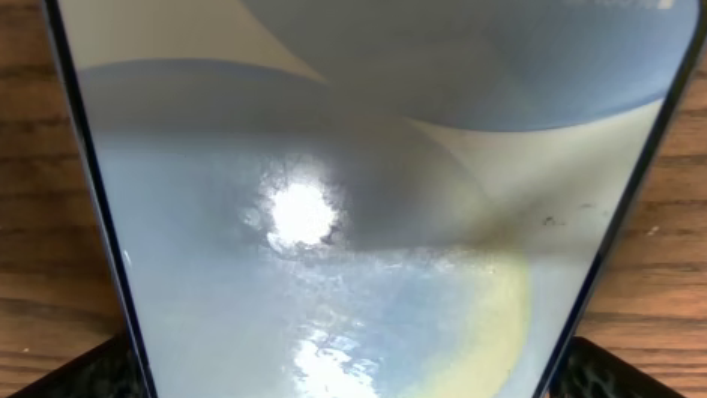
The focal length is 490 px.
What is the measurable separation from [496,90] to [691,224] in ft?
0.150

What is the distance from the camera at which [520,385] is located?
0.097 m

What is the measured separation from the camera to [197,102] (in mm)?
64

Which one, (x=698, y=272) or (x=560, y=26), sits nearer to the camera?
(x=560, y=26)

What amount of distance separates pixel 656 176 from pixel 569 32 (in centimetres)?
3.1

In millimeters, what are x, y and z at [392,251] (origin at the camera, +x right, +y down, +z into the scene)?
(6, 8, 77)

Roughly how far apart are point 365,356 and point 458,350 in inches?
0.67

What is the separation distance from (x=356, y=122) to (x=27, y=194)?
5.3 centimetres

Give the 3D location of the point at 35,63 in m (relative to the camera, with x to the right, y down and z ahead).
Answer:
(-0.042, -0.018, 0.064)

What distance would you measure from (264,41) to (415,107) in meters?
0.021

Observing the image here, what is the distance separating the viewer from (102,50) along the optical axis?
0.061 meters

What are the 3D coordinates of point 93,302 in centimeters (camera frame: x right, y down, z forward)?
(-4.7, 1.9, 8.9)

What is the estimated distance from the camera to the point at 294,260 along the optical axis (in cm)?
7.8

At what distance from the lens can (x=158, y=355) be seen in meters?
0.091

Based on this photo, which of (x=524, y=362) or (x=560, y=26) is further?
(x=524, y=362)

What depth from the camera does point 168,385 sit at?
9.5cm

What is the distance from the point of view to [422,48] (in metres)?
0.061

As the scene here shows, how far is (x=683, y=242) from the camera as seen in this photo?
0.274ft

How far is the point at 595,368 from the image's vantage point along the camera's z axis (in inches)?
3.25
